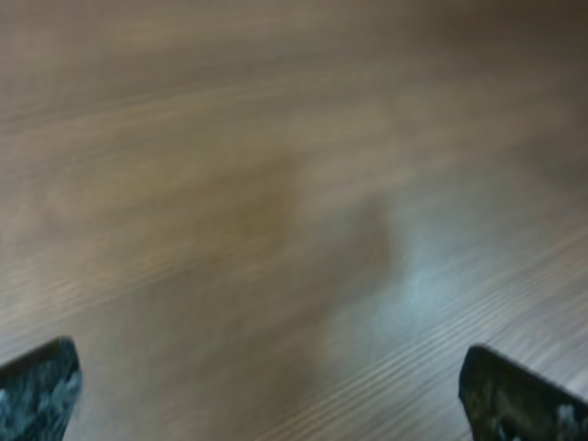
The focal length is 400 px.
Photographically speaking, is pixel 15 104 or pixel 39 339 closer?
pixel 39 339

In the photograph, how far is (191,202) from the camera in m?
0.312

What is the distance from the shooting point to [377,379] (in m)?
0.303

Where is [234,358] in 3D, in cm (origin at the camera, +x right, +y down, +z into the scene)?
(-4.2, 9.6, 27.6)

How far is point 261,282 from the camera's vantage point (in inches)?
11.97

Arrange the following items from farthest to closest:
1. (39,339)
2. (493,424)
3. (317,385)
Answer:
(317,385) → (39,339) → (493,424)

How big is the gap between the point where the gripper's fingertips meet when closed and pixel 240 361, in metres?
0.195

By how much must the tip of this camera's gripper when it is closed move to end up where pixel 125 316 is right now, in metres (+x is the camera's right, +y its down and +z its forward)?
(-0.109, 0.031, 0.169)

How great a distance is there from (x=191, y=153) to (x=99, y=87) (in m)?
0.097

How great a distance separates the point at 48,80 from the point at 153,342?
23.1 cm

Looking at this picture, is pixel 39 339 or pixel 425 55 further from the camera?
pixel 425 55

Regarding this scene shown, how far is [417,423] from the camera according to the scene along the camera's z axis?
0.299m

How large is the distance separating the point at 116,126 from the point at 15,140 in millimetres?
74

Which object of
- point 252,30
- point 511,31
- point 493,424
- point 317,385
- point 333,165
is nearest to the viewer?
point 493,424

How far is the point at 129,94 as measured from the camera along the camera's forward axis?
33.2 cm

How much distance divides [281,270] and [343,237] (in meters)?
0.066

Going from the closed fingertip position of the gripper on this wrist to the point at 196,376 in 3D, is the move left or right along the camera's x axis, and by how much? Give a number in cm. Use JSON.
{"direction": "left", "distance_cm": 6.0}

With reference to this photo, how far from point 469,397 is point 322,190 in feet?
0.890

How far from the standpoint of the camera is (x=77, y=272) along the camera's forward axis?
26.5 centimetres

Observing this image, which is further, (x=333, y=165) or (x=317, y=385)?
(x=333, y=165)

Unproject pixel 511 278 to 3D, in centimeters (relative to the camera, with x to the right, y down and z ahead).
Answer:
(20.5, 5.5, 38.3)

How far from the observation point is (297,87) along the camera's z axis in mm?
395

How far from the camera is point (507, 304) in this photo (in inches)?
14.57

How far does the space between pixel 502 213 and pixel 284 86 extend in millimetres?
256

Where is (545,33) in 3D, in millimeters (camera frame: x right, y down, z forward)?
(364, -271, 588)

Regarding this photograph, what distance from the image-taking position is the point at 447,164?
1.370 feet

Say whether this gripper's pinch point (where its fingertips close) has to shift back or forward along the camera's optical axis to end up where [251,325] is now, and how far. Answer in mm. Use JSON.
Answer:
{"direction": "forward", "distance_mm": 193}
